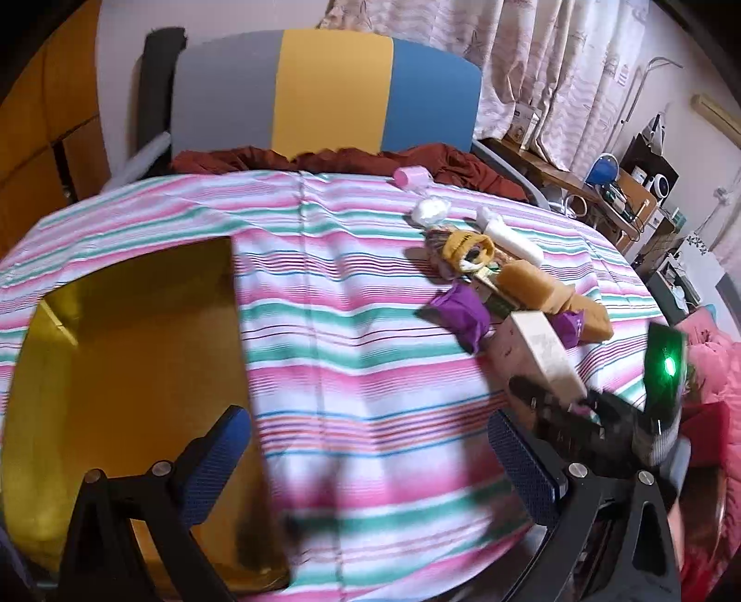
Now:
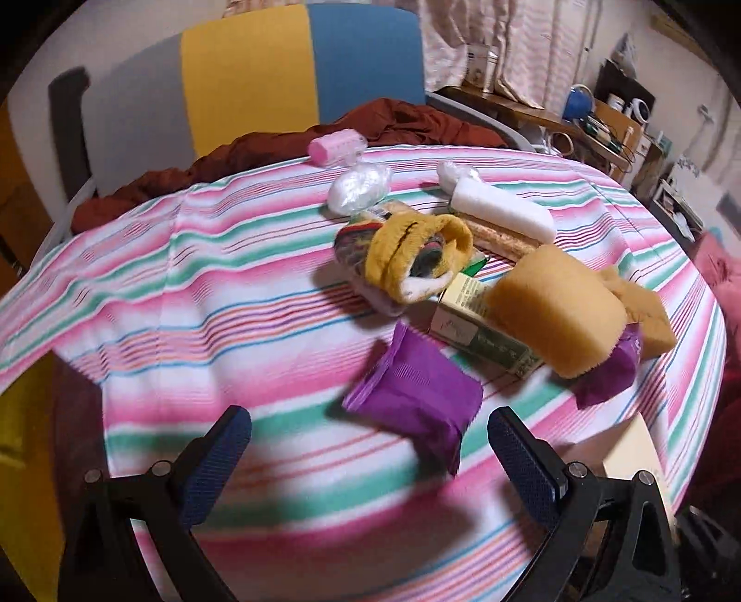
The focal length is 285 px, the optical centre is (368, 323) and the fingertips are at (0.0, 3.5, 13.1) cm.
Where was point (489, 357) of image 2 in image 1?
[495, 313]
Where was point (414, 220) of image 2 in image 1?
[469, 235]
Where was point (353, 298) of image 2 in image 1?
[429, 268]
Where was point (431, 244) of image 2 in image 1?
[475, 246]
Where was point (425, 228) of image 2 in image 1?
[475, 239]
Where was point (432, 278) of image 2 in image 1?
[473, 263]
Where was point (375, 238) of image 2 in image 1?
[450, 238]
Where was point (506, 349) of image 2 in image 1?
[504, 306]
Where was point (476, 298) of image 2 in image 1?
[492, 276]
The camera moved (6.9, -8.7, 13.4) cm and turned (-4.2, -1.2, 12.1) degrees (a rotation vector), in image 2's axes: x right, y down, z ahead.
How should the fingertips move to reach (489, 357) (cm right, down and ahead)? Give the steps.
In image 1: (495, 313)
Lens distortion: too large to triangulate
Estimated depth ~ 16.3 cm
Right of the camera ~ 7.4 cm
Down from the camera ~ 2.1 cm
Offset = (right, down, depth) - fingertips = (7.4, 2.1, 16.3) - (0.0, 3.5, 13.1) = (7.4, -1.4, 3.2) cm
Would the fingertips close on that exact spot? no
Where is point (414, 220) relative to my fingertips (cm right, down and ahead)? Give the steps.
In image 1: (469, 235)
Lens distortion: too large to triangulate
Estimated depth ~ 15.1 cm
Right of the camera ~ 2.6 cm
Down from the camera ~ -5.8 cm
Offset = (right, down, depth) - fingertips = (2.6, -5.8, 15.1) - (0.0, 3.5, 13.1) = (2.6, -9.3, 2.0) cm
Would the fingertips close on that exact spot? no
